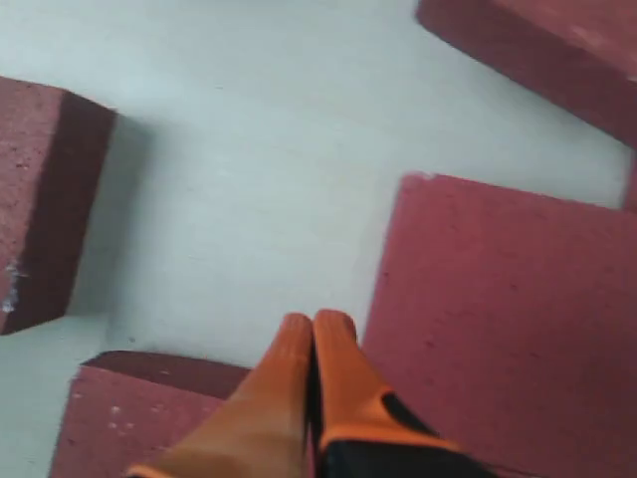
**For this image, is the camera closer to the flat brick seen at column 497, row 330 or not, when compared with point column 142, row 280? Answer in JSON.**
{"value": true}

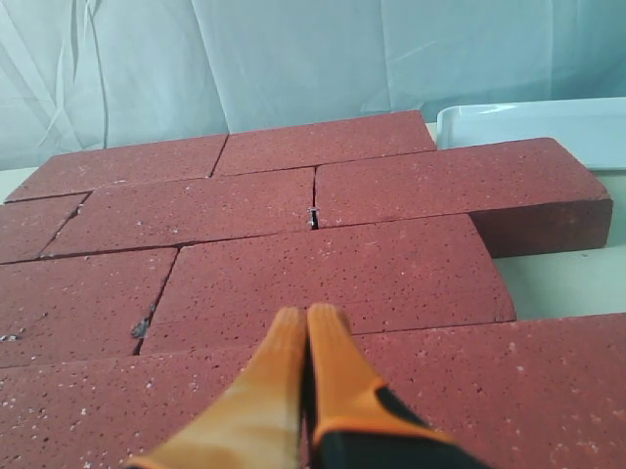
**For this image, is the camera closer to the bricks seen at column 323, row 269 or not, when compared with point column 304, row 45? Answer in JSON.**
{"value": true}

